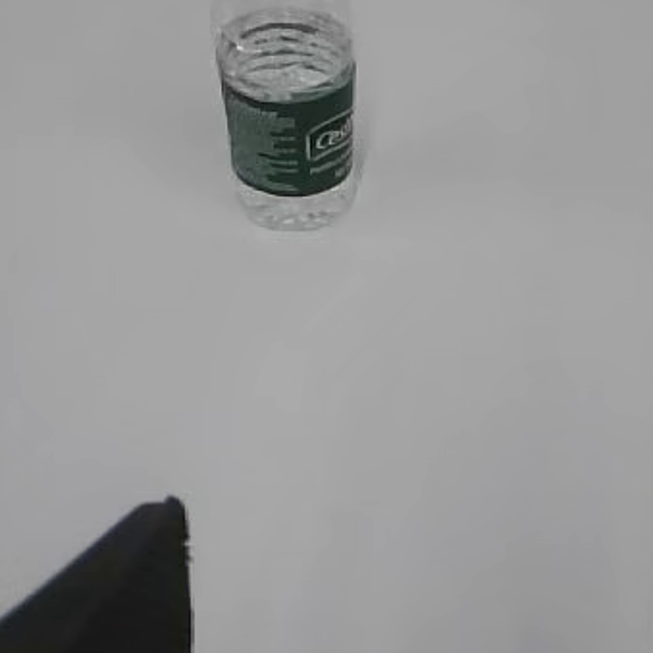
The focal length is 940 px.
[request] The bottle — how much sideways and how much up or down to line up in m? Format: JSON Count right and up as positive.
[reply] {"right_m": -0.051, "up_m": 0.022}
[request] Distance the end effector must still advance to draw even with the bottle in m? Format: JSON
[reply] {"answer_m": 0.305}
